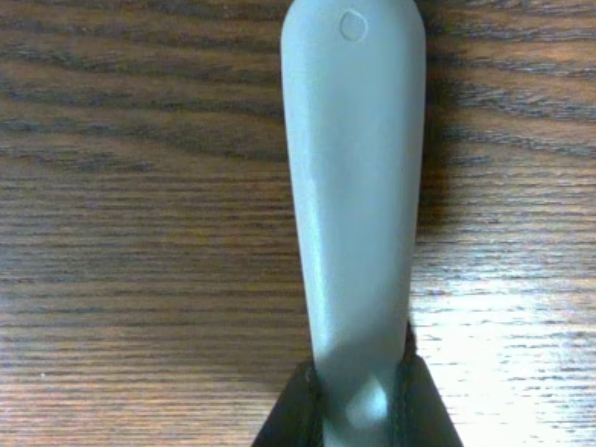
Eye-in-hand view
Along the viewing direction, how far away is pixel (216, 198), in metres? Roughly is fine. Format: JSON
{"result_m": 0.09}
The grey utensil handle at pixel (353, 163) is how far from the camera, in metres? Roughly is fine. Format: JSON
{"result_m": 0.07}
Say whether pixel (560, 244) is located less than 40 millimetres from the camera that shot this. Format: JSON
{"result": false}
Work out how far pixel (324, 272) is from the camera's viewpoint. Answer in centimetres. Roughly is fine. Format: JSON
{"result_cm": 8}
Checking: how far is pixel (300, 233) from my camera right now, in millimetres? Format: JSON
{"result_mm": 80}
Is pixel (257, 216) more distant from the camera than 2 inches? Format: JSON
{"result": true}
